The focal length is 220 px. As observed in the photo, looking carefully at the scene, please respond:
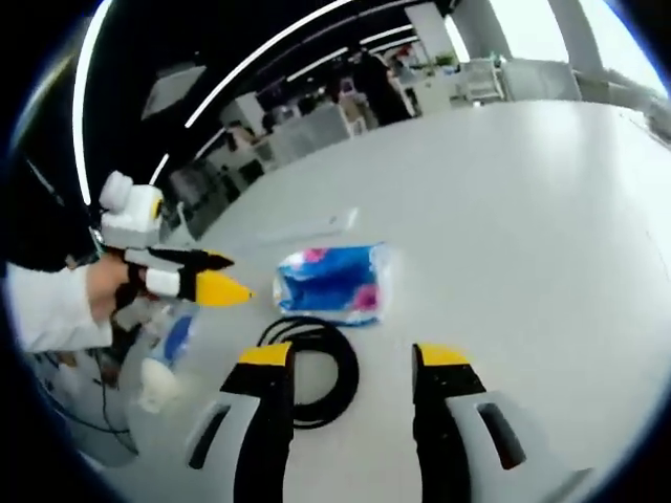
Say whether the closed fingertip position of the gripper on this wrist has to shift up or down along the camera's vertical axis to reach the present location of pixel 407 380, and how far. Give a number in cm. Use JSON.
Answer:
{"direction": "down", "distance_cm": 5.3}

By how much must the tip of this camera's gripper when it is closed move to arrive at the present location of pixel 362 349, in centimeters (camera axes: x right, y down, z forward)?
(0.1, 4.1, 5.9)

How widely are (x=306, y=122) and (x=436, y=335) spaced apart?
3.505 feet

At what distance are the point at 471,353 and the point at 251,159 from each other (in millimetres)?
3625

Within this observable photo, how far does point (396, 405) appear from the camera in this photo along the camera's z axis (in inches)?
5.34

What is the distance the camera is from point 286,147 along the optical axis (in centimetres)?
102.6

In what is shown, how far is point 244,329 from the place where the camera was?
27.1 centimetres

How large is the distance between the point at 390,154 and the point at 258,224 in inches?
14.71

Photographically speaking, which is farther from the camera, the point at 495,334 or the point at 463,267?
the point at 463,267

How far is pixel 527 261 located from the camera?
0.166m

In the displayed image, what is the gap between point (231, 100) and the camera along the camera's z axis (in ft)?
9.051

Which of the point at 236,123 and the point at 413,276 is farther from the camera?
the point at 236,123

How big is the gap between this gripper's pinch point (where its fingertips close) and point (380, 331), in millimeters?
73

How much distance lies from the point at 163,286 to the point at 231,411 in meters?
0.149

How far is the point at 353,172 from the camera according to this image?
508 mm

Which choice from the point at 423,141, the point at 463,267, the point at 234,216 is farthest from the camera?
the point at 234,216

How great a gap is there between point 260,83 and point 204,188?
2.208 meters

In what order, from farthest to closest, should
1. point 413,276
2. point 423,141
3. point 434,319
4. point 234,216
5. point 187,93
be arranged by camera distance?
point 187,93
point 234,216
point 423,141
point 413,276
point 434,319

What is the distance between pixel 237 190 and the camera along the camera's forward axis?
140.31 inches

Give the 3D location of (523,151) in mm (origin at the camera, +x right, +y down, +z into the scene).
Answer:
(322, -171, 288)

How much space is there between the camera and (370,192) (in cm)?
39.9

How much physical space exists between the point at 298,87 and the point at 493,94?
2708 mm

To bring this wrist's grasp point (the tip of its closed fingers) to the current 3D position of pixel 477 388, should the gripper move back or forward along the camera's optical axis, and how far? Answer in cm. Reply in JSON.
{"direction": "back", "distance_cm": 7.4}

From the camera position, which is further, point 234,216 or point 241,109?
point 241,109

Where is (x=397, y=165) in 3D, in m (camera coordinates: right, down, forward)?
(0.103, -0.167, 0.439)

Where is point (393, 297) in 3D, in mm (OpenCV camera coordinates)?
(45, 53, 216)

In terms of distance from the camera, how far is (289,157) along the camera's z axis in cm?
103.7
